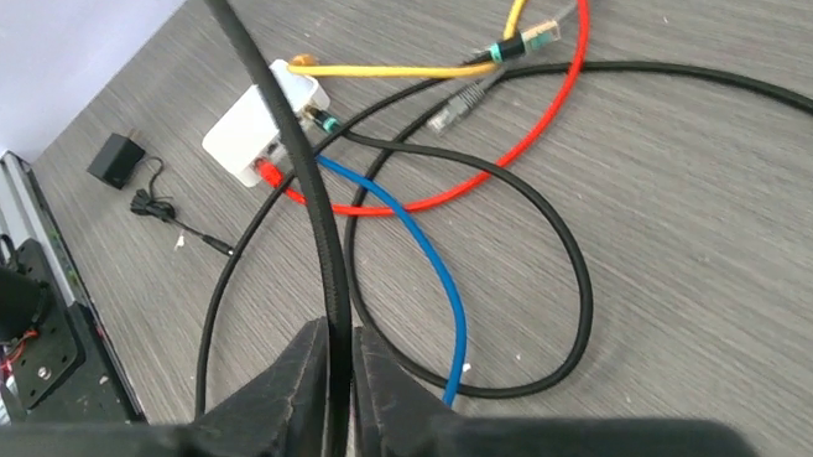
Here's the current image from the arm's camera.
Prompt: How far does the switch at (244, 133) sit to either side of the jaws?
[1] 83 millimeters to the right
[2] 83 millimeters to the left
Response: [2] 83 millimeters to the left

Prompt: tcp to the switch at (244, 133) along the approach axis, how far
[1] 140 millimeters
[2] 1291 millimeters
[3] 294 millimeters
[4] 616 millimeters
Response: [3] 294 millimeters

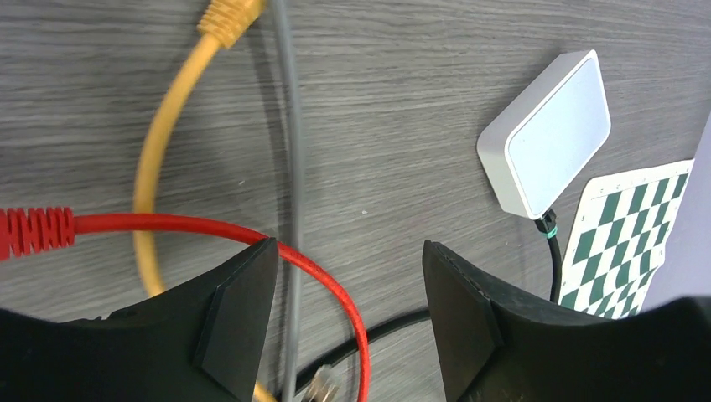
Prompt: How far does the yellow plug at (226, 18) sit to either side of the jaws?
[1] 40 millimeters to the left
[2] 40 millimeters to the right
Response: [1] 40 millimeters to the left

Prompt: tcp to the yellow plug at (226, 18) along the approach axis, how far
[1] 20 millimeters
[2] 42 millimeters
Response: [2] 42 millimeters

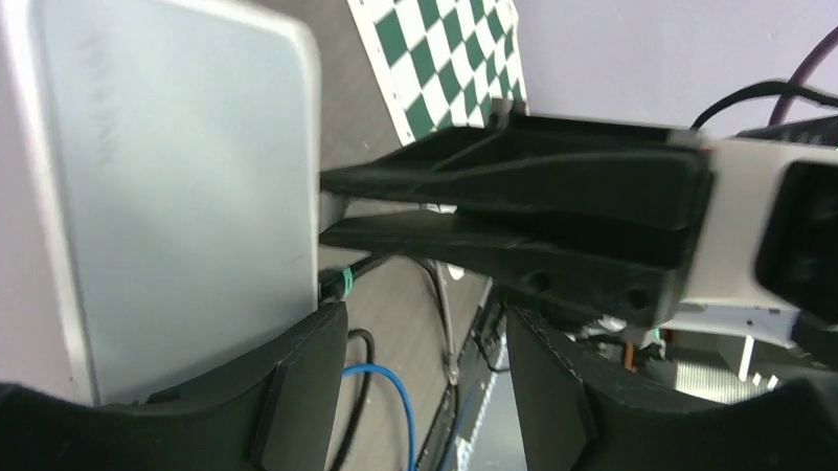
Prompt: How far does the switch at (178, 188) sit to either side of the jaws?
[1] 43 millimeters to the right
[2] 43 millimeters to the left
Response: [2] 43 millimeters to the left

